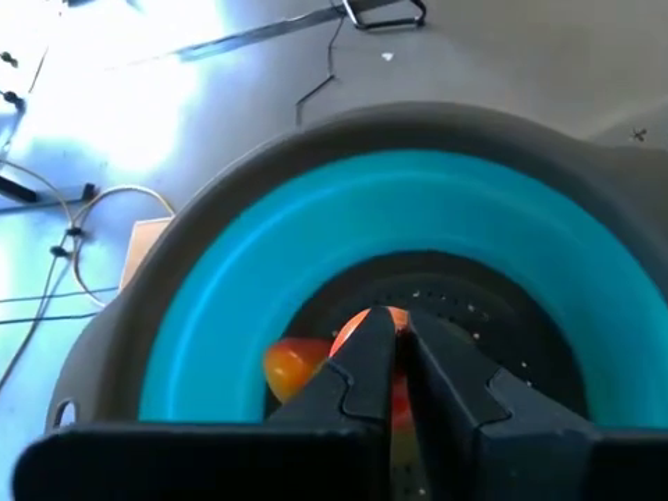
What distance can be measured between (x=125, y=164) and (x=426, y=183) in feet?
6.383

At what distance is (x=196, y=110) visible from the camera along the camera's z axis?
1.827m

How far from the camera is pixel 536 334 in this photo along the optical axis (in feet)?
0.547

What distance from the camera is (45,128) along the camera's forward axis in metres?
2.217

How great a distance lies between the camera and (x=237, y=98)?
1.771 metres

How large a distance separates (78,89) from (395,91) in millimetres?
1658

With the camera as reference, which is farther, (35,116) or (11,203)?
(35,116)

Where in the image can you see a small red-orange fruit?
[350,331]

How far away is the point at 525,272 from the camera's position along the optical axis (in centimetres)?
16.6

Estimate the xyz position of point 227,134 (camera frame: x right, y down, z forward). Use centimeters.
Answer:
(-40.0, -43.8, 171.6)

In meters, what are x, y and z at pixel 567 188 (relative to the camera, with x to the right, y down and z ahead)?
(0.068, -0.018, 0.128)

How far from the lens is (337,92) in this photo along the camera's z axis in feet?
5.168

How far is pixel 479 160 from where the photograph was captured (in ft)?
0.481

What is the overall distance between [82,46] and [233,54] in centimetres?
105.1

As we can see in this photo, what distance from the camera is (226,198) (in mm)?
179

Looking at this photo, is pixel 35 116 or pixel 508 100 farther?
pixel 35 116

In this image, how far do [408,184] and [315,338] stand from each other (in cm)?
7.9

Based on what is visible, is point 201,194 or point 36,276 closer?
point 201,194
